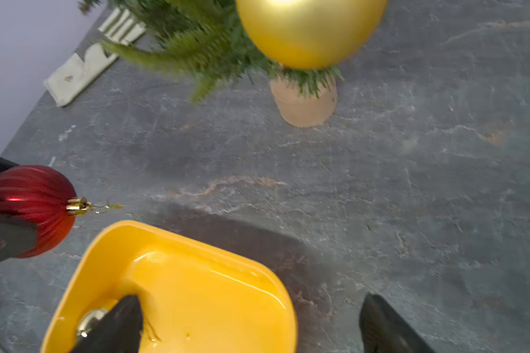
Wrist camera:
Query: If I widen the canvas only on the side where the ribbed red ornament lies relative to the gripper, do I extend the left or right edge?
Result: left
Query: Would a gripper entering from the left border of the photo reach the ribbed red ornament sooner than one entering from the right border?
Result: yes
